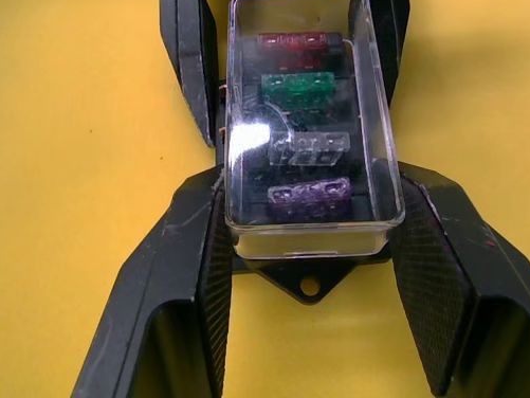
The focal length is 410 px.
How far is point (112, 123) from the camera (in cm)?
15.0
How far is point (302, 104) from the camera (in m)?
0.105
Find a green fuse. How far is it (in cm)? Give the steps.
Location: (287, 90)
Opposite edges: (263, 92), (334, 90)
Span in the image = √((334 - 263)² + (92 - 90)²) = 71 px
Actual span ≈ 1.9 cm
Distance = focal length · actual span / span in the image = 410 · 1.9 / 71 = 11.0 cm
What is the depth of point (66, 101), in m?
0.156
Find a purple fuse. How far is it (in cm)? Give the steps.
Location: (315, 201)
Opposite edges: (270, 207), (350, 196)
Span in the image = √((350 - 270)² + (207 - 196)²) = 81 px
Actual span ≈ 1.8 cm
Distance = focal length · actual span / span in the image = 410 · 1.8 / 81 = 9.1 cm
